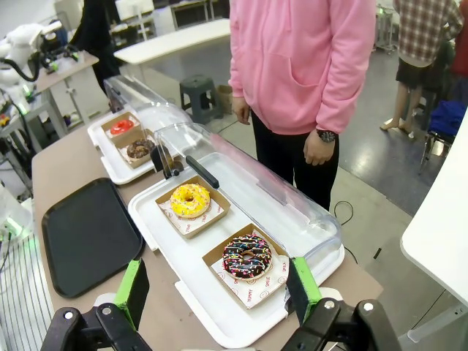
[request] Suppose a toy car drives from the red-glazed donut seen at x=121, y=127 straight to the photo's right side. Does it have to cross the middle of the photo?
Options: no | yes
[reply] yes
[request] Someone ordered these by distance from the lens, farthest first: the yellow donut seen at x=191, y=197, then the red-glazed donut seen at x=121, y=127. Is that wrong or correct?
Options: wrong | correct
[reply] wrong
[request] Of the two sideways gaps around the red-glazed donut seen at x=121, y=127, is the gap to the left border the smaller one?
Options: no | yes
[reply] yes
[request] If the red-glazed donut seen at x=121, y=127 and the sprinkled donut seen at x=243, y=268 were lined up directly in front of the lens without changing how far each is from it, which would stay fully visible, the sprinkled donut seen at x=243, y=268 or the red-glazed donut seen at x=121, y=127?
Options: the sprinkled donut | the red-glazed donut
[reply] the sprinkled donut
